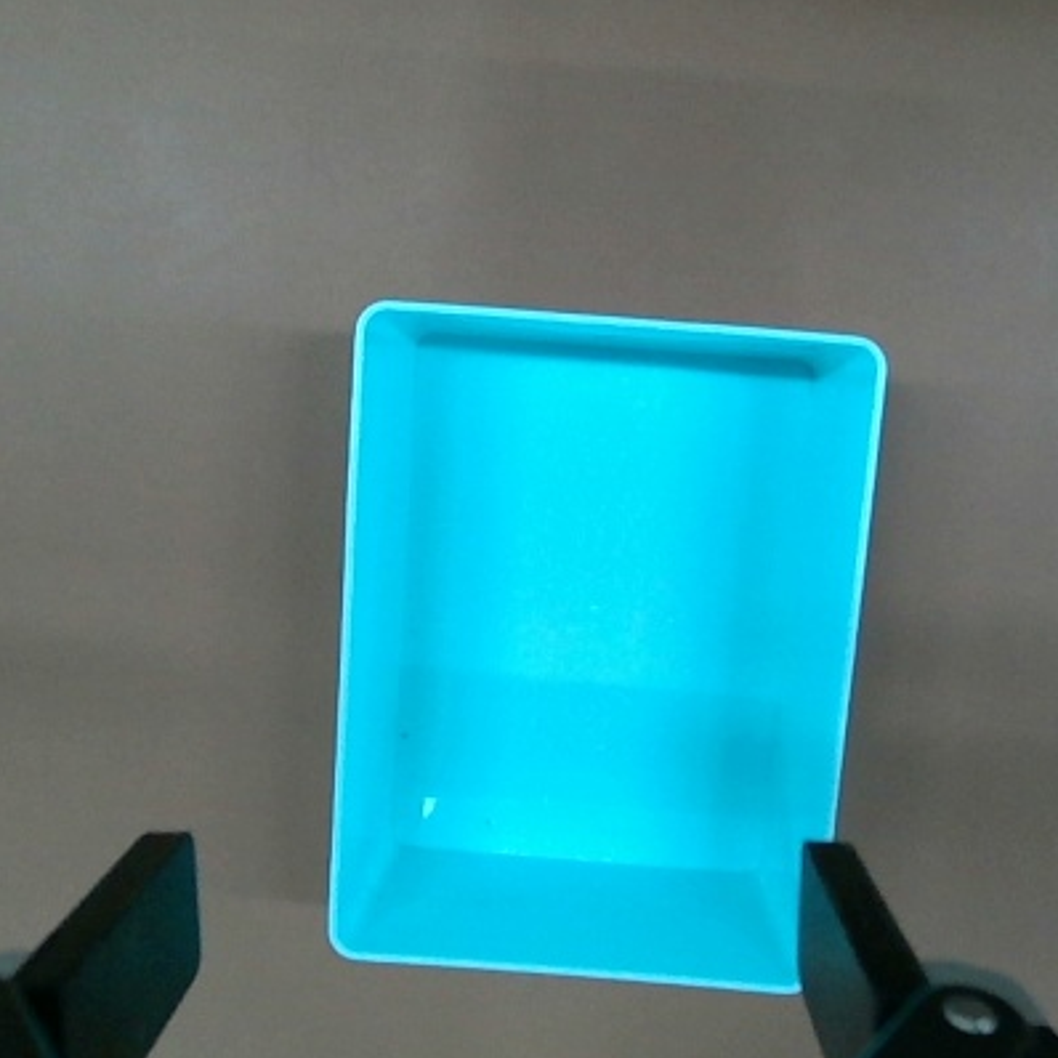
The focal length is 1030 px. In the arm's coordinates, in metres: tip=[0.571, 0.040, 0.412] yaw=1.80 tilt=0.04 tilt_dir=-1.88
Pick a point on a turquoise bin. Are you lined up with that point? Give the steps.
Turquoise bin: at (607, 525)
Spot straight below the gripper: (575, 523)
Gap right in the image ≈ 0.018 m
Gap up in the image ≈ -0.001 m
Image right, in the arm's axes = (cos(yaw), sin(yaw)) = (cos(1.80), sin(1.80)) = (-0.227, 0.974)
Image up, in the arm's axes = (-sin(yaw), cos(yaw)) = (-0.974, -0.227)
Move = gap right × image right + gap up × image up = 0.018 × (-0.227, 0.974) + (-0.001) × (-0.974, -0.227) = (-0.003, 0.018) m
New position = tip + move = (0.571, 0.040) + (-0.003, 0.018) = (0.568, 0.058) m
Distance to move = √((-0.003)² + 0.018²) = 0.018 m
Lined up (within 0.02 m)? 0.018 < 0.02, so yes
